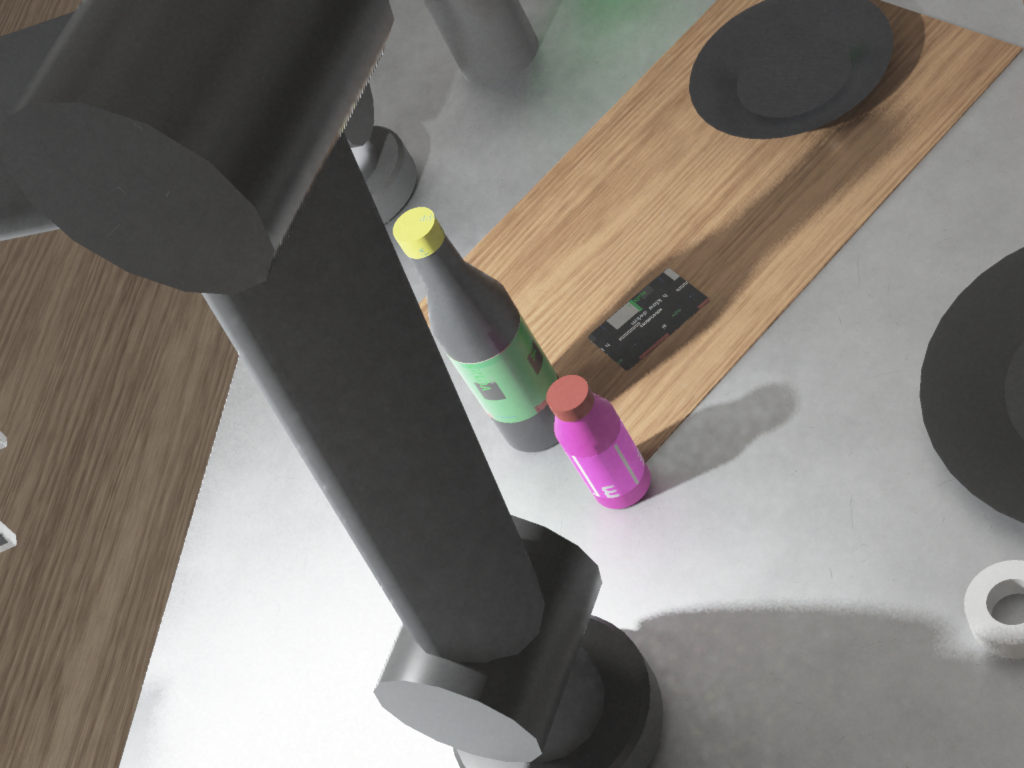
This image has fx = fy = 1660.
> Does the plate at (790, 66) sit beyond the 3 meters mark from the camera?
No.
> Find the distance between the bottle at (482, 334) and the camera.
1.14 meters.
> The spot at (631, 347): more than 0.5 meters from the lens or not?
Yes.
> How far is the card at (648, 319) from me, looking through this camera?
1.28 meters.
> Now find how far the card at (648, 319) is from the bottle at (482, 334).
0.19 meters.
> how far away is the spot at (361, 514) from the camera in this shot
0.81 meters.
